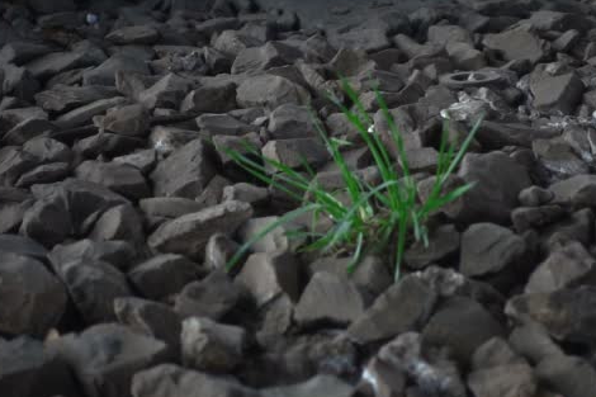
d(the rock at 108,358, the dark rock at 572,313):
27 cm
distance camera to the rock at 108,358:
68 cm
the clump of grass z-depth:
78 cm
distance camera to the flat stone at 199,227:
81 cm
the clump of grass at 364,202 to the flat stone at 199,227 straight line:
12 cm
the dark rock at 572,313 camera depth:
70 cm
